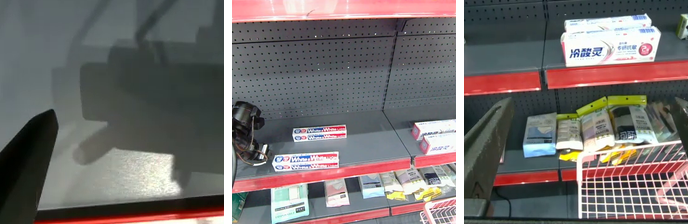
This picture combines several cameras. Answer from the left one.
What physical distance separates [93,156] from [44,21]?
0.266 feet

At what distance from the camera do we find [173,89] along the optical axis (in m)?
0.166

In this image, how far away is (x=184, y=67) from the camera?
0.161 metres

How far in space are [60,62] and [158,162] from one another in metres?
0.081

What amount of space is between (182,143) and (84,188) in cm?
7.1

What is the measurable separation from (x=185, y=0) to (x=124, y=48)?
4.0 centimetres

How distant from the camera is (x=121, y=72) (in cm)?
17.0

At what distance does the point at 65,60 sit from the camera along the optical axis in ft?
0.581

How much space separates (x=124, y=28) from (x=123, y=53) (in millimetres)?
13

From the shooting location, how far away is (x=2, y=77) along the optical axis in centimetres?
19.1

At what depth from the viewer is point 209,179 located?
171 millimetres

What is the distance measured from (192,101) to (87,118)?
0.202 feet

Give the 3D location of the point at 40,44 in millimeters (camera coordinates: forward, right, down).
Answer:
(179, -39, -37)

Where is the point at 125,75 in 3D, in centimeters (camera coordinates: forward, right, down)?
(17.0, 0.9, -2.0)

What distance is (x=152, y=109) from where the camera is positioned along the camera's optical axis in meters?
0.171

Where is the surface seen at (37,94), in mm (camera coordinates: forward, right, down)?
(188, -43, -10)

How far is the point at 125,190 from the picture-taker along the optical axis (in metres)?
0.188

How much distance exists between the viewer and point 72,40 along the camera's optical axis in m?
0.173
